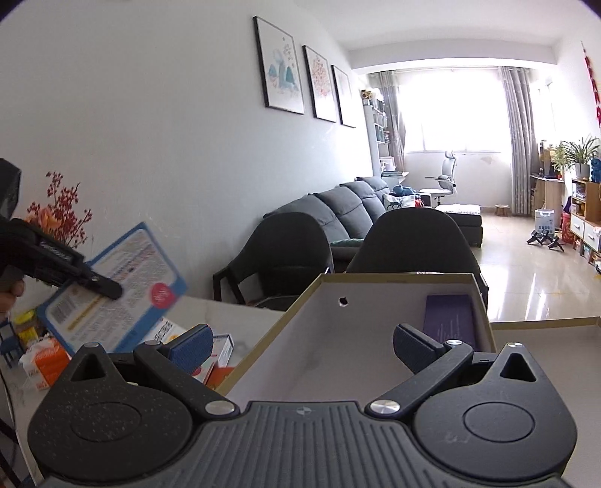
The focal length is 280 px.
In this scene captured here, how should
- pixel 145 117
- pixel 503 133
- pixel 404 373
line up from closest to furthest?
pixel 404 373
pixel 145 117
pixel 503 133

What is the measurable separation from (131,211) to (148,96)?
1.495 feet

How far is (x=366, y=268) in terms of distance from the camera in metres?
1.043

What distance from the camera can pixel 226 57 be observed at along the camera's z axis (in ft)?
3.787

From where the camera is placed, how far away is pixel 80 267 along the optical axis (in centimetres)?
16.9

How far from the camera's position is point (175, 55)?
88.3 centimetres

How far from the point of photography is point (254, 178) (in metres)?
1.457

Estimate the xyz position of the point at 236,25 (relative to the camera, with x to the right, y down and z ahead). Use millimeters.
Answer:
(-388, -1373, 1177)

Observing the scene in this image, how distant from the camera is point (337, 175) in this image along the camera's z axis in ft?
8.318

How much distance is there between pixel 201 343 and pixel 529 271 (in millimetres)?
2791

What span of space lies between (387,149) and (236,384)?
455.3 centimetres

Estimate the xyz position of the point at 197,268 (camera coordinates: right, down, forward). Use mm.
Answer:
(-444, 32, 1125)

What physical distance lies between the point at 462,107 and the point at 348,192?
118.92 inches

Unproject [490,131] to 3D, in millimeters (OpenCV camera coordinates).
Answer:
(2923, -2014, 3340)

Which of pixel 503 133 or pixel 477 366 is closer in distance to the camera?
pixel 477 366

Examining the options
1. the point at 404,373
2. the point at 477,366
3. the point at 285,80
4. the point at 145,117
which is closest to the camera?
the point at 477,366

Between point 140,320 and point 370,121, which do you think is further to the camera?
point 370,121

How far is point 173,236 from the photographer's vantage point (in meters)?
1.013

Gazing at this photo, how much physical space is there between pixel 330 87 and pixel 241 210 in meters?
1.824

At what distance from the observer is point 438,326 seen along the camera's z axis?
311 mm

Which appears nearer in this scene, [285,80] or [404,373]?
[404,373]

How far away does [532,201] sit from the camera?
3.297 metres

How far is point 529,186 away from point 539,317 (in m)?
3.119
